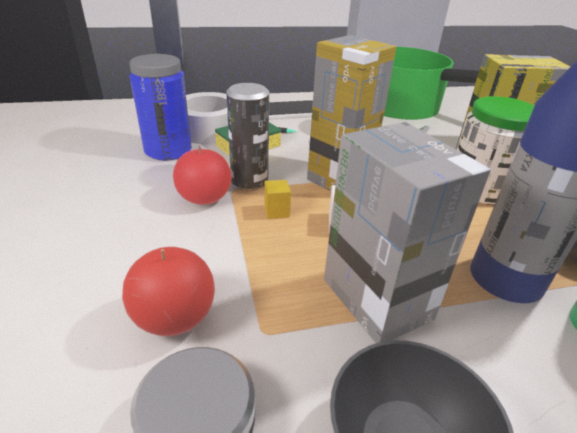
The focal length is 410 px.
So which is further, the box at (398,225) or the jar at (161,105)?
the jar
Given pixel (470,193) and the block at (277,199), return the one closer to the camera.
pixel (470,193)
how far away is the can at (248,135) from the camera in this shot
around 513 mm
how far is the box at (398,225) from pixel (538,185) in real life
around 146 mm
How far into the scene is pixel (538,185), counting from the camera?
around 348 mm
